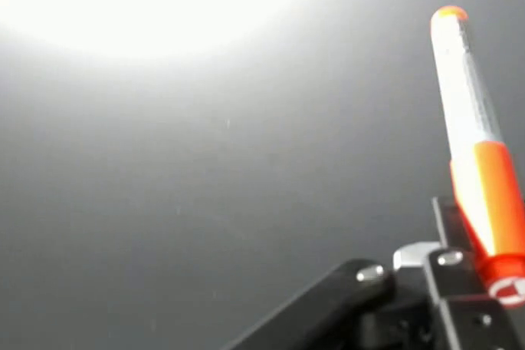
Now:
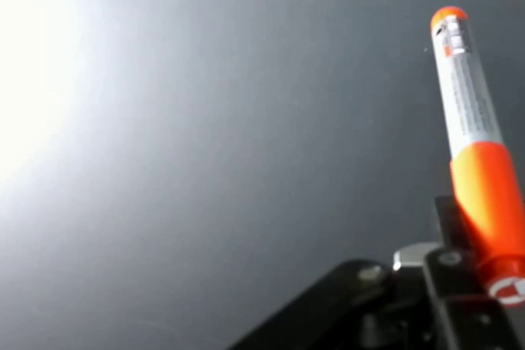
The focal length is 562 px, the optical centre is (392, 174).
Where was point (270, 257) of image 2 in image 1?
[346, 53]
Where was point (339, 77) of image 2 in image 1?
out of view
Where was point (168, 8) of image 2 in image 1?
out of view
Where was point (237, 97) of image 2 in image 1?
out of view
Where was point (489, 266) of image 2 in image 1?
moved
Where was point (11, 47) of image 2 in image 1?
out of view
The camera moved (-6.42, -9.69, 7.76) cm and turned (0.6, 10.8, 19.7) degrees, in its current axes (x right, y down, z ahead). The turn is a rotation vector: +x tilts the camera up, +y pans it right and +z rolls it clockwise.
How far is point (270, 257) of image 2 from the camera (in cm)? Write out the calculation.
In image 1: (346, 53)
Lens distortion: small
Without the rotation = (346, 53) rotated by (-0.6, -10.8, -19.7) degrees = (199, 96)
Shift in y = 96 - 257 = -161 px
Pixels from centre = 96 - 174 = -78 px
Depth = (focal length * move down - pixels from centre * move ahead) / shift = (562 * (-9.69) - (-78) * 7.76) / (-161) = (-5445.78 - (-605.28)) / (-161) = -4840.5 / (-161) = 30.1 cm
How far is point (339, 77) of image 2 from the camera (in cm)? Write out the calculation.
In image 1: out of view, so can't triangulate
Depth by eye ~ 28.6 cm
